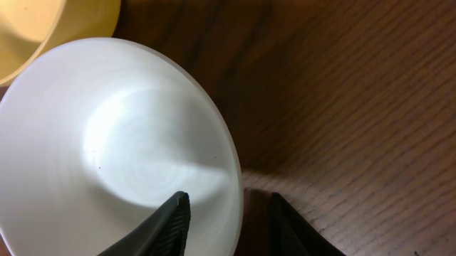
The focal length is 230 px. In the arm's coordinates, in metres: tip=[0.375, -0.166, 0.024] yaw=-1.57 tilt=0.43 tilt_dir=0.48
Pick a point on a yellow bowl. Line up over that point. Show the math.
Yellow bowl: pixel (41, 23)
Spot straight below the gripper: (236, 191)
Offset right in the image ≈ -0.128 m
Offset up in the image ≈ 0.098 m
Image right, in the arm's axes = (cos(yaw), sin(yaw)) = (cos(-1.57), sin(-1.57)) = (0.001, -1.000)
Image up, in the arm's axes = (-sin(yaw), cos(yaw)) = (1.000, 0.001)
Move = offset right * image right + offset up * image up = -0.128 * (0.001, -1.000) + 0.098 * (1.000, 0.001) = (0.098, 0.128) m
New position = tip + move = (0.375, -0.166) + (0.098, 0.128) = (0.473, -0.038) m
Length of the move = sqrt(0.098^2 + 0.128^2) = 0.161 m
Lined up to begin with (within 0.02 m)? 0.161 >= 0.02, so no
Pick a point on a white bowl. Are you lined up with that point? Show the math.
White bowl: pixel (116, 138)
Spot straight below the gripper: (236, 191)
Offset right in the image ≈ -0.076 m
Offset up in the image ≈ 0.025 m
Image right, in the arm's axes = (cos(yaw), sin(yaw)) = (cos(-1.57), sin(-1.57)) = (0.001, -1.000)
Image up, in the arm's axes = (-sin(yaw), cos(yaw)) = (1.000, 0.001)
Move = offset right * image right + offset up * image up = -0.076 * (0.001, -1.000) + 0.025 * (1.000, 0.001) = (0.025, 0.076) m
New position = tip + move = (0.375, -0.166) + (0.025, 0.076) = (0.400, -0.090) m
Length of the move = sqrt(0.025^2 + 0.076^2) = 0.080 m
Lined up (within 0.02 m)? 0.080 >= 0.02, so no
